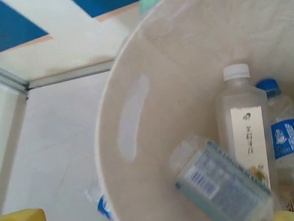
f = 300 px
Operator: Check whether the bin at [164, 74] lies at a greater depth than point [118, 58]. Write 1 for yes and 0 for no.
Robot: 1
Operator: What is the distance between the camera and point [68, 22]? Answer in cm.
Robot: 61.3 cm
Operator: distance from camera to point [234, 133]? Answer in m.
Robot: 0.321 m
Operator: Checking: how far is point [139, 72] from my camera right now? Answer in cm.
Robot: 28.5 cm
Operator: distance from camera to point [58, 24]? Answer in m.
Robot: 0.621 m
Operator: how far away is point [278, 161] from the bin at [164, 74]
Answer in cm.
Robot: 16.8 cm
